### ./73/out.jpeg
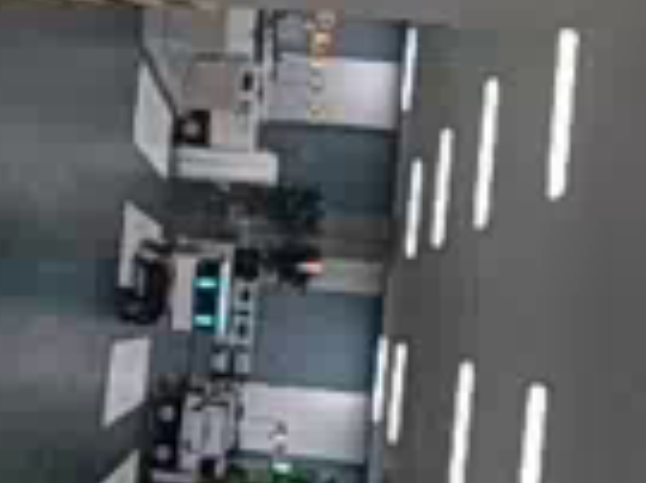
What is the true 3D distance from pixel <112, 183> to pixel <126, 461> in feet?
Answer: 8.4 ft.
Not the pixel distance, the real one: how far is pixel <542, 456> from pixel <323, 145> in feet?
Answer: 19.4 ft.
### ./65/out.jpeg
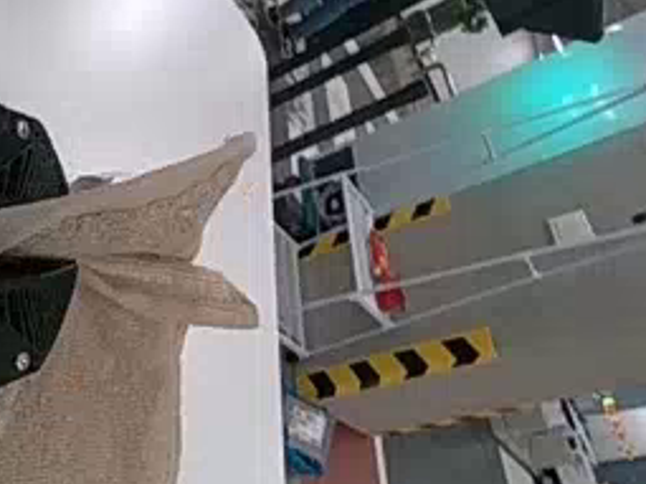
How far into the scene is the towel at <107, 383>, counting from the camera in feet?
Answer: 0.9 ft.
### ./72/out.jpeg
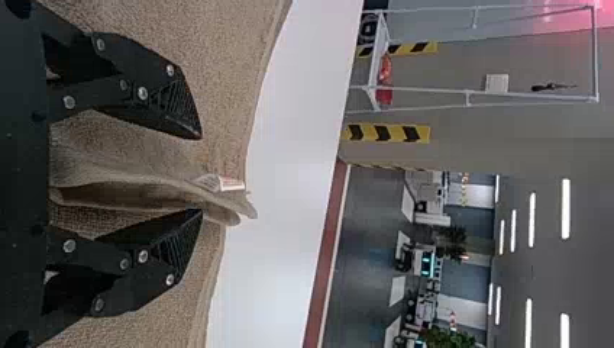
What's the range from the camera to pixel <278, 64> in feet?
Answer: 1.1 ft.
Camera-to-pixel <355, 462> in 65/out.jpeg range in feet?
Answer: 8.8 ft.
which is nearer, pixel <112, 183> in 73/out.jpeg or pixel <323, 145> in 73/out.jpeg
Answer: Pixel <112, 183> in 73/out.jpeg.
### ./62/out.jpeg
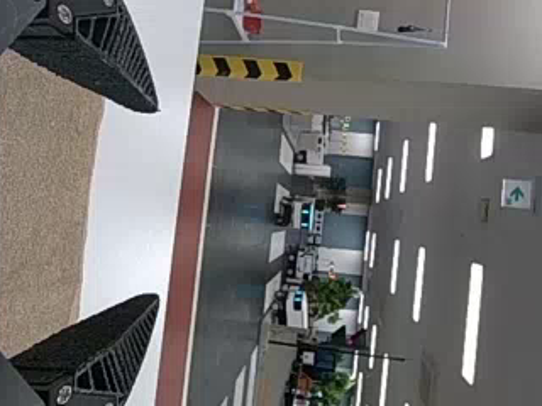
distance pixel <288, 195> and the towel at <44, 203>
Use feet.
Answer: 27.0 ft.
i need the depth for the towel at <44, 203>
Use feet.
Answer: 1.1 ft.
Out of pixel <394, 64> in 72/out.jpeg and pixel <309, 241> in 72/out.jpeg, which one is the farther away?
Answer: Pixel <394, 64> in 72/out.jpeg.
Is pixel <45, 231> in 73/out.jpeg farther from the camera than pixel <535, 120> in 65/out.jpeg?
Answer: Yes.
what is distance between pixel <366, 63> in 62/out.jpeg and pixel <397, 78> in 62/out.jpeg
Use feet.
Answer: 0.7 ft.
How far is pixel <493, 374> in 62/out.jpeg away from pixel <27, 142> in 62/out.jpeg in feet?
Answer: 13.1 ft.
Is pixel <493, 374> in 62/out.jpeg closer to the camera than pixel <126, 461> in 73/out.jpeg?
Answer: Yes.
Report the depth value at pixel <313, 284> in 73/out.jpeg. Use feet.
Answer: 37.8 ft.
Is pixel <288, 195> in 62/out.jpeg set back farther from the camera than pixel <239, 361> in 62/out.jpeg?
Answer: Yes.
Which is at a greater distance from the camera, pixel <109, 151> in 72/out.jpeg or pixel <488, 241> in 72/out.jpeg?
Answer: Pixel <488, 241> in 72/out.jpeg.
